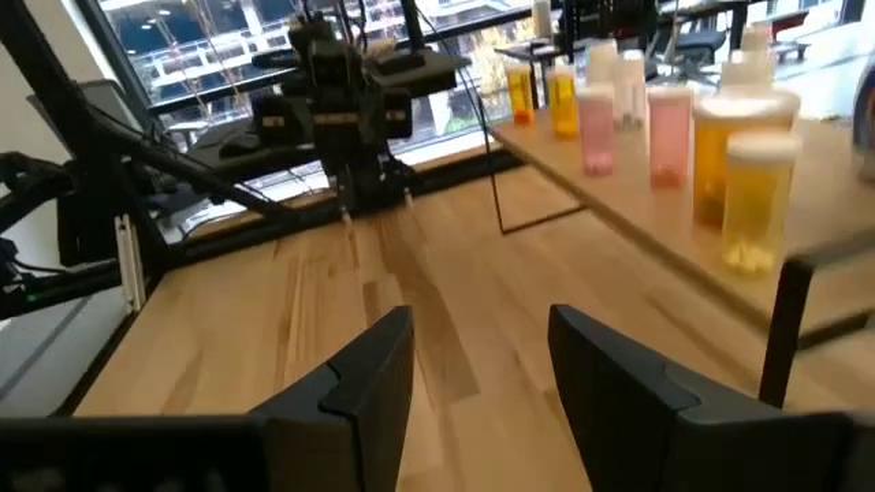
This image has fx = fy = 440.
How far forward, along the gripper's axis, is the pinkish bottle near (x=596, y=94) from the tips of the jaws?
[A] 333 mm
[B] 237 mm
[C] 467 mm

B

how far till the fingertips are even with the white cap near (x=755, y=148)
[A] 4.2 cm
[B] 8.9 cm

B

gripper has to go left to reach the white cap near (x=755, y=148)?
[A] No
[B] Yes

A

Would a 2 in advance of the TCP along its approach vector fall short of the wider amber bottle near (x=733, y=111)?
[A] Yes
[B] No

A

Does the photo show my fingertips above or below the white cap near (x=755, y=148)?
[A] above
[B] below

B

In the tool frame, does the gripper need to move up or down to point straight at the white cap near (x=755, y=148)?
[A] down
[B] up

B

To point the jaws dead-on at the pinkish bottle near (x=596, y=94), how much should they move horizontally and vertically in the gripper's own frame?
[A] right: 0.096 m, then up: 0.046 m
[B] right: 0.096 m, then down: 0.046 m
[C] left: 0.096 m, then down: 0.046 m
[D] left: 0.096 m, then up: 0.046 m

A

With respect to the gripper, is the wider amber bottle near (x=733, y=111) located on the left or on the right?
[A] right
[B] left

A

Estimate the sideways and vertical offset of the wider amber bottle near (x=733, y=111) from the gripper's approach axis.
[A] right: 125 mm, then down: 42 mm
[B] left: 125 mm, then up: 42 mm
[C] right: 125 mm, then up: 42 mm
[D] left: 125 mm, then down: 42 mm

C

